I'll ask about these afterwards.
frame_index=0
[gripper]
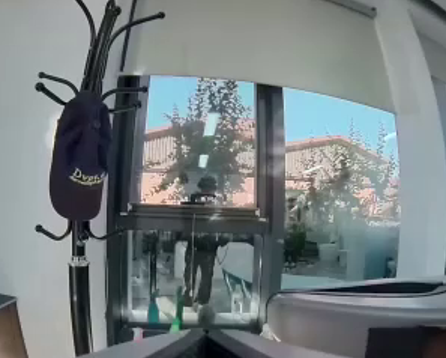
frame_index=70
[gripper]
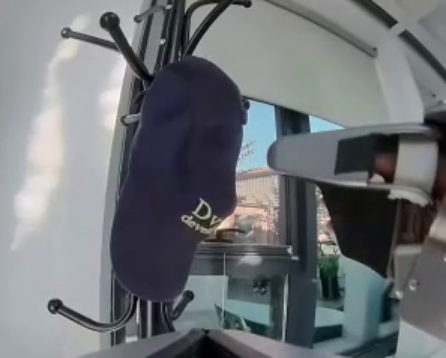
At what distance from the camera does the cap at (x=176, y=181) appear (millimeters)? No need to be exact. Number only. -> 202
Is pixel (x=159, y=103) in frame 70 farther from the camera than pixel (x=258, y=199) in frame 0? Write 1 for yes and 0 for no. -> 0
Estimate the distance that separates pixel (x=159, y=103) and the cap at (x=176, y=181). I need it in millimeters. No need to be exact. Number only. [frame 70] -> 80
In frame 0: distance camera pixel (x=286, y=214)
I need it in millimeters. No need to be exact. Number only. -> 1024
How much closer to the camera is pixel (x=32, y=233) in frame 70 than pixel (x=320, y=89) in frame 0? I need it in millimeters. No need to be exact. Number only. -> 721
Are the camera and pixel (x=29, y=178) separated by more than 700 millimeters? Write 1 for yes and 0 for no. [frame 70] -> 0
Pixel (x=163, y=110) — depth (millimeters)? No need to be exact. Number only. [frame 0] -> 1081
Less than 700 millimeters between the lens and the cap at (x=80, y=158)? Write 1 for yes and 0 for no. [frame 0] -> 1
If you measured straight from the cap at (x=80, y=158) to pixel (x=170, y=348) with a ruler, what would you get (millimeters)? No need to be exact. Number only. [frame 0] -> 434
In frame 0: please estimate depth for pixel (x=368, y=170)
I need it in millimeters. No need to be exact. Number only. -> 1175
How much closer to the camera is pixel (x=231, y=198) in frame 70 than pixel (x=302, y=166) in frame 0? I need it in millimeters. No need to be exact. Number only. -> 888
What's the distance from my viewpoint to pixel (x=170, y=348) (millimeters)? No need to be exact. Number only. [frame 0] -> 74
